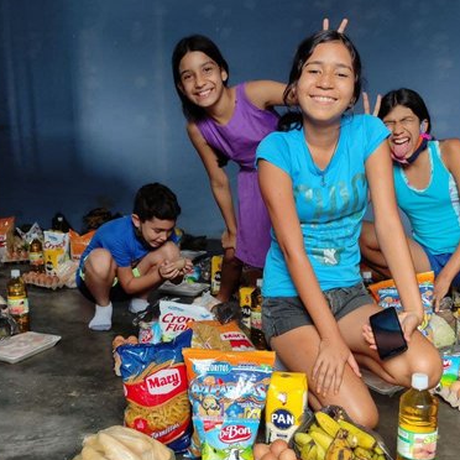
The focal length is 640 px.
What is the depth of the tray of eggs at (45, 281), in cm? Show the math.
Endpoints: (22, 278), (68, 286)
Actual size ≈ 32.1 cm
Apparent size = √((68 − 22)² + (286 − 278)²) = 47 px
Depth = focal length × actual size ÷ apparent size = 640 × 32.1 ÷ 47 = 437.1 cm
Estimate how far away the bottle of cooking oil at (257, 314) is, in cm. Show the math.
Endpoints: (256, 279), (264, 349)
Actual size ≈ 32.8 cm
Apparent size = √((264 − 256)² + (349 − 279)²) = 70 px
Depth = focal length × actual size ÷ apparent size = 640 × 32.8 ÷ 70 = 299.9 cm
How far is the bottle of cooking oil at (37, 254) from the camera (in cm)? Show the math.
Endpoints: (35, 237), (37, 271)
Actual size ≈ 24.1 cm
Apparent size = √((37 − 35)² + (271 − 237)²) = 34 px
Depth = focal length × actual size ÷ apparent size = 640 × 24.1 ÷ 34 = 453.6 cm
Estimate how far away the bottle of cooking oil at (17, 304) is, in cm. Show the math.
Endpoints: (12, 269), (22, 332)
Actual size ≈ 32.3 cm
Apparent size = √((22 − 12)² + (332 − 269)²) = 64 px
Depth = focal length × actual size ÷ apparent size = 640 × 32.3 ÷ 64 = 323.0 cm
